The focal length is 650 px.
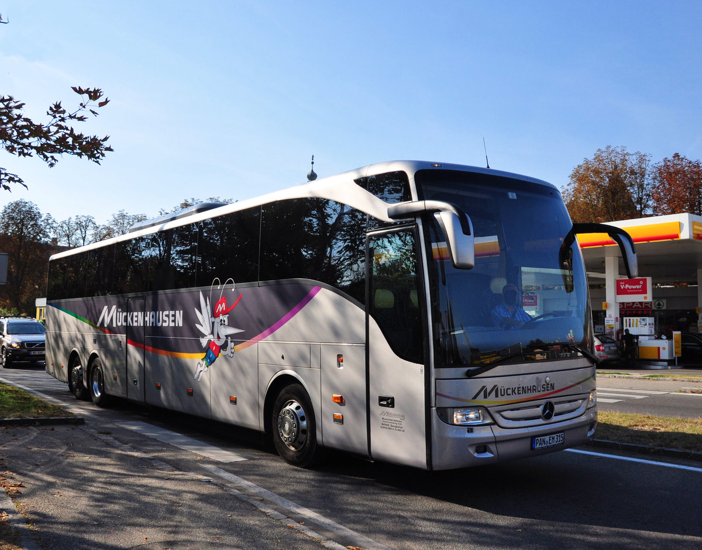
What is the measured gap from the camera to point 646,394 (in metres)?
16.4

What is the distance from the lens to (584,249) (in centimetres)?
2997

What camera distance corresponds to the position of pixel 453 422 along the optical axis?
586 centimetres

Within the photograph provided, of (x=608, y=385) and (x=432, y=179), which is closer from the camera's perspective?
(x=432, y=179)

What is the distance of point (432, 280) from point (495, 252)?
2.71ft

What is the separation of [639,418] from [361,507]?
267 inches

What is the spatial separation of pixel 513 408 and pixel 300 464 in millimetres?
2788

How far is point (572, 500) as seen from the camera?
249 inches

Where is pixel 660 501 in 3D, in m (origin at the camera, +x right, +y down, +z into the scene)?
(2.99, 2.19, 6.27)

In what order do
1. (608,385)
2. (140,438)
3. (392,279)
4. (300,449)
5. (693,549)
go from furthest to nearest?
(608,385) → (140,438) → (300,449) → (392,279) → (693,549)

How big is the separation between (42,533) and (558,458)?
19.6 feet

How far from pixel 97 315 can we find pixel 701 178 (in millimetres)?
49726

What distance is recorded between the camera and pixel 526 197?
6.95m

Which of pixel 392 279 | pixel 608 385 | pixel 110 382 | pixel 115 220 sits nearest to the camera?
pixel 392 279

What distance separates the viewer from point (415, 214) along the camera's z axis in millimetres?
6133

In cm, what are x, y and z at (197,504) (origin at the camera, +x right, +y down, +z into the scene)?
(-144, 215, 609)

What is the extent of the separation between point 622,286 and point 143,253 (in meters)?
22.1

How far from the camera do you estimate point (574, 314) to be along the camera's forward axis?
681 cm

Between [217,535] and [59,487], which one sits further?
[59,487]

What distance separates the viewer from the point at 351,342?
22.4 feet

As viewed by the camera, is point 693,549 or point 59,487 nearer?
point 693,549

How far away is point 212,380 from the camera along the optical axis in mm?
9492

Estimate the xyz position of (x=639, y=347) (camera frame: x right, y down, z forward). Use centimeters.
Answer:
(1243, 313, 2800)
